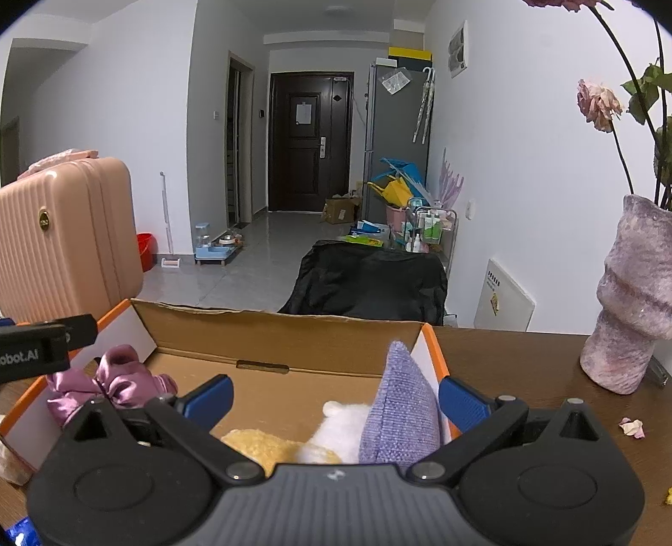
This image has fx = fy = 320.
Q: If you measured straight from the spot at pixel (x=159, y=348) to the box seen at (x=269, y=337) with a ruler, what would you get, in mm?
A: The distance is about 144 mm.
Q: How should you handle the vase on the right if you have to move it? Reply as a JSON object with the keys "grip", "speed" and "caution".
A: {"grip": "gentle but secure, around the body rather than the stems", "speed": "slow", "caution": "keep it upright, as it may be breakable and the tall flowers could tip it"}
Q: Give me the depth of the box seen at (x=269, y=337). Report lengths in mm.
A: Its depth is about 306 mm.
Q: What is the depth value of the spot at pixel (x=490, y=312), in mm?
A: It's roughly 1160 mm from the lens.
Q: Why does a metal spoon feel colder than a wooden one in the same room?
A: Metal conducts heat away from your skin faster than wood does, so it feels colder even at the same temperature.
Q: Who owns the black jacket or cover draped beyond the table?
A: I can't tell who owns it from the photo.
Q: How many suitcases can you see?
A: I can see one suitcase.
